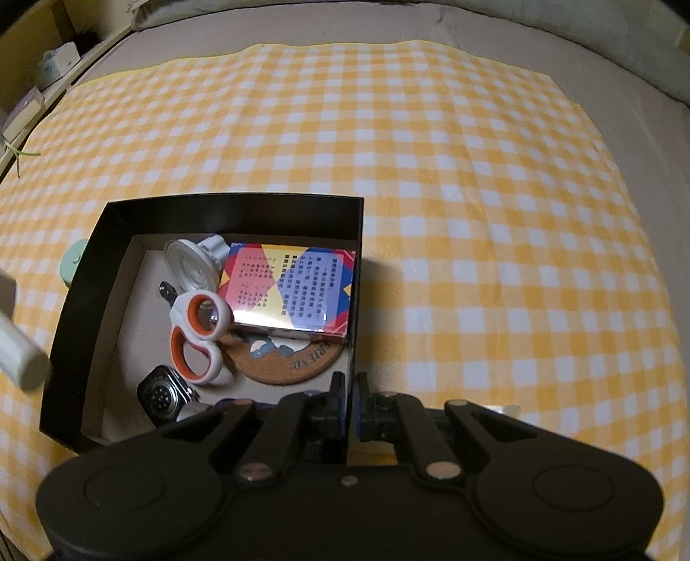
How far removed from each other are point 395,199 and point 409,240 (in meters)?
0.04

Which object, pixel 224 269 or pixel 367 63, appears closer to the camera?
pixel 224 269

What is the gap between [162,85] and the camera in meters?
0.36

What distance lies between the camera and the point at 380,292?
0.763ft

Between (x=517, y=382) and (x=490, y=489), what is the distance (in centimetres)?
18.4

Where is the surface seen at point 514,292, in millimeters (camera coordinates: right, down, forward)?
(128, -6, 232)

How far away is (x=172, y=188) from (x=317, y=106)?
18.8 cm

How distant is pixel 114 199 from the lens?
0.905 feet

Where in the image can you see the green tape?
[71, 263]

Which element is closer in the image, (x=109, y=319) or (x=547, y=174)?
(x=109, y=319)

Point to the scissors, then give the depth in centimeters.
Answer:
[198,332], 19.5 centimeters

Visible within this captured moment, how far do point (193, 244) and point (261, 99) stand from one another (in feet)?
0.86

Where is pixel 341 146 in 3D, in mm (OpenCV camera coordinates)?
(-10, -153, 295)

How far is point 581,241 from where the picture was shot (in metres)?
0.25

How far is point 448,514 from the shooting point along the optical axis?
0.04 metres

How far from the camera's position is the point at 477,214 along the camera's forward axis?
10.23 inches

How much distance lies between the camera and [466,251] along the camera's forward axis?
9.66 inches

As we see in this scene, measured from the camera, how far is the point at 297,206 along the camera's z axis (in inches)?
7.66
